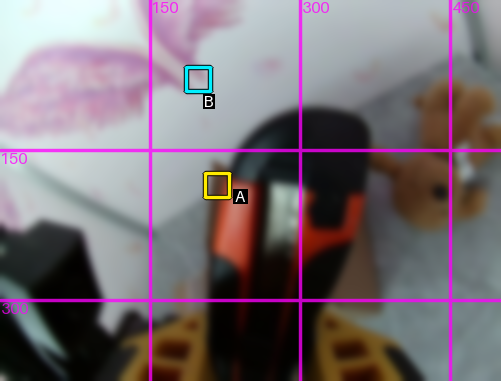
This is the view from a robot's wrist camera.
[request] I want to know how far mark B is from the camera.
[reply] roughly 49.2 centimetres
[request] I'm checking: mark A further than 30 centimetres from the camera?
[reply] yes
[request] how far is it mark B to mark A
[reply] roughly 25.9 centimetres
